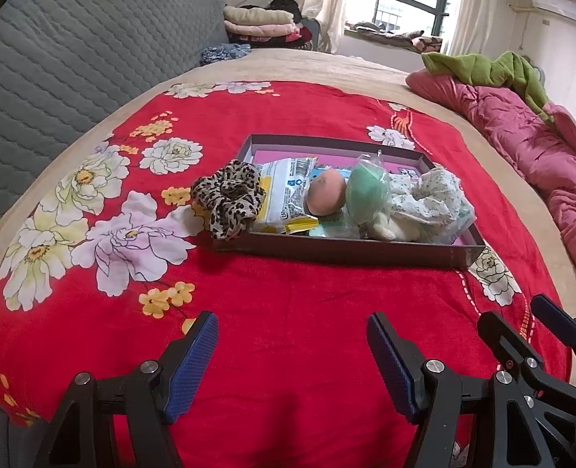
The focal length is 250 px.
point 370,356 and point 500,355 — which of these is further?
point 370,356

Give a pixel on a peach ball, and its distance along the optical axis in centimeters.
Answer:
(326,193), 23.1 centimeters

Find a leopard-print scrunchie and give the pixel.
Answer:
(230,201)

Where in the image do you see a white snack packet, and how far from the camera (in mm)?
(287, 191), 251 mm

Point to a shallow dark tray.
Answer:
(341,250)

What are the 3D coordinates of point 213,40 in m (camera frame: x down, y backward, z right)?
(-1.162, -1.139, -0.451)

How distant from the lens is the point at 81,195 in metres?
0.271

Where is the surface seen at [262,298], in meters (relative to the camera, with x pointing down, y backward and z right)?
(0.055, -0.214, -0.022)

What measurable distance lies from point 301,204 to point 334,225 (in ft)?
0.124

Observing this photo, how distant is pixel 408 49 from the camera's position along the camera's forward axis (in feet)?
6.686

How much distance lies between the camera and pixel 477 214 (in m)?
0.330

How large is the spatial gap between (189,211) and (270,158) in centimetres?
15.9

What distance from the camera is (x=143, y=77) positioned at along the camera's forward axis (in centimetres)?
65.0

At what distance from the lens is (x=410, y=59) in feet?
6.953

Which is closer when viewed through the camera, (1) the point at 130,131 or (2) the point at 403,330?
(2) the point at 403,330

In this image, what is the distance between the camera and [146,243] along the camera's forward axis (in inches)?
8.76

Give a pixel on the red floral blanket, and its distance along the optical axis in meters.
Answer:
(291, 295), 0.218 meters

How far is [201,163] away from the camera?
0.350 meters

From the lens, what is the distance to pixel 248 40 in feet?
4.638

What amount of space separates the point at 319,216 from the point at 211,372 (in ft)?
0.554

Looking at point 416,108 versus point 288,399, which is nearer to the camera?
point 288,399

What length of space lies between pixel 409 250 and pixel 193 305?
0.208 metres
